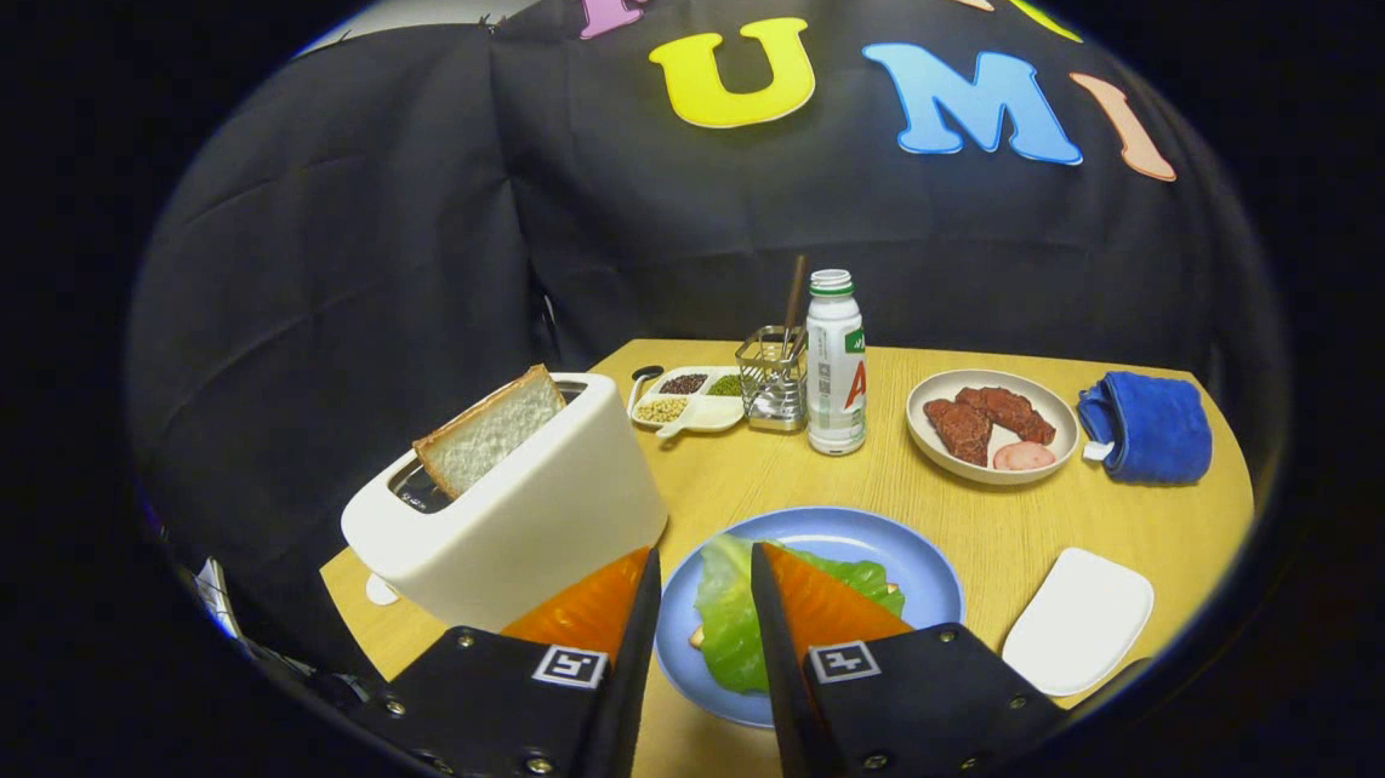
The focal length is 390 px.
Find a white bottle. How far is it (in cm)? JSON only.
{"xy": [835, 366], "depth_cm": 34.6}
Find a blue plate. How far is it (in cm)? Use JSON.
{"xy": [879, 549], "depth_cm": 25.1}
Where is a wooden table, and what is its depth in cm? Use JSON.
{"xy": [1013, 513], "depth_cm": 24.9}
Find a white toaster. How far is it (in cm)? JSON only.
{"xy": [525, 513], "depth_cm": 17.9}
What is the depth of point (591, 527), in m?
0.227
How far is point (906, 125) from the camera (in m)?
0.430
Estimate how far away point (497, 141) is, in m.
0.656
